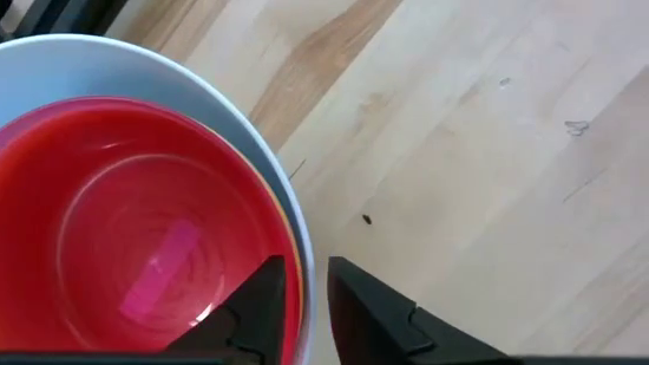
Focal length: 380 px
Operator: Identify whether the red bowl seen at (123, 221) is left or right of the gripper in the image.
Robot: left
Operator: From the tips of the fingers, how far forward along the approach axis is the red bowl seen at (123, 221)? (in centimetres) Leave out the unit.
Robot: 4.6
